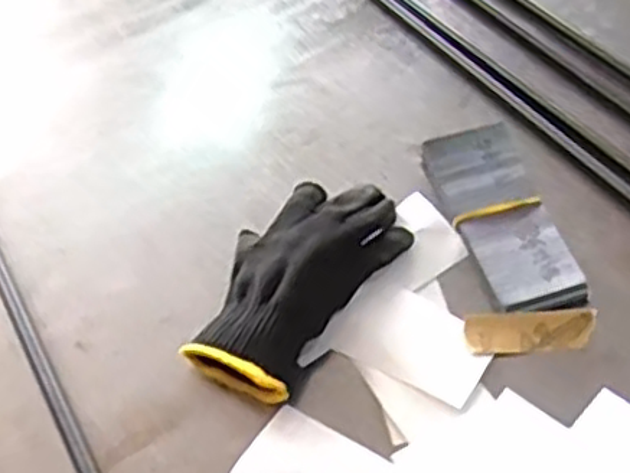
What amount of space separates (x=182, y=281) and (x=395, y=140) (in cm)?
21.5

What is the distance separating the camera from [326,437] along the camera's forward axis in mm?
551

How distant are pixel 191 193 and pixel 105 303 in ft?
0.36

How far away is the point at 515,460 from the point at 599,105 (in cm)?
33.2

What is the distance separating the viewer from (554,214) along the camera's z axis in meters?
0.63

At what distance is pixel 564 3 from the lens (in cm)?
78.3

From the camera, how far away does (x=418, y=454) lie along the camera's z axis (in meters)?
0.54

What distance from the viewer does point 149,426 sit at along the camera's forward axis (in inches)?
22.54

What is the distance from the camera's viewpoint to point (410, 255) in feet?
2.04

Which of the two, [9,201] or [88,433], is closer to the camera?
[88,433]

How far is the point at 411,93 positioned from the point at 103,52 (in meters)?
0.30

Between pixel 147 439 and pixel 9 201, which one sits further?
pixel 9 201

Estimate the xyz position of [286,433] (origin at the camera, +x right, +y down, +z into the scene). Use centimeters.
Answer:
(-1.9, 13.0, 55.5)

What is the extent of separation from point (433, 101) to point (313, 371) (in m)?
0.27

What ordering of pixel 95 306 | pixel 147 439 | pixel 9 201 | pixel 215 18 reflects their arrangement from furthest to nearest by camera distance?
pixel 215 18 → pixel 9 201 → pixel 95 306 → pixel 147 439

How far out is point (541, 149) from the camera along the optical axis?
0.67m

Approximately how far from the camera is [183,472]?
21.61 inches

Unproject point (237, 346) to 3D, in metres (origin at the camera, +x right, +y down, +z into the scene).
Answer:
(-0.052, 0.074, 0.568)

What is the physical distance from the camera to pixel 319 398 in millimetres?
579

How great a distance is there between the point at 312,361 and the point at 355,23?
364 mm

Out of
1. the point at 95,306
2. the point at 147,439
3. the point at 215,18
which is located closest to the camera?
the point at 147,439

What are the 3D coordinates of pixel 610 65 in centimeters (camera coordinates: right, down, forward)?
(26.0, -15.0, 72.5)

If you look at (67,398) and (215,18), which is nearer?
(67,398)
